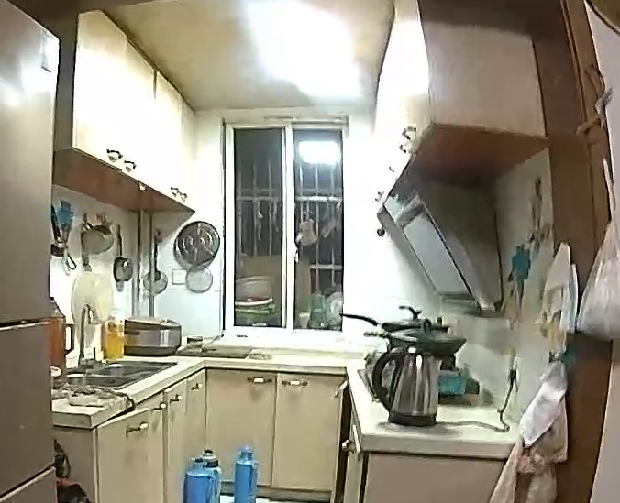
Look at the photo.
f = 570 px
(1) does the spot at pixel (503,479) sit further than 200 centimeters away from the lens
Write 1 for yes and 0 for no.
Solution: 0
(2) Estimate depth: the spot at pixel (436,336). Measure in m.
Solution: Approximately 2.067 meters.
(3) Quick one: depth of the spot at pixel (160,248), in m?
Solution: 3.439 meters, roughly.
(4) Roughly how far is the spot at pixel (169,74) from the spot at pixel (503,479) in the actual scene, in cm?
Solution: Around 252.9 centimeters.
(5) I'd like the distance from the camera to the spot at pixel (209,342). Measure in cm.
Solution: That's 333.9 centimeters.
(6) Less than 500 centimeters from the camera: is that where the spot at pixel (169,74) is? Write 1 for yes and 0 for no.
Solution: 1
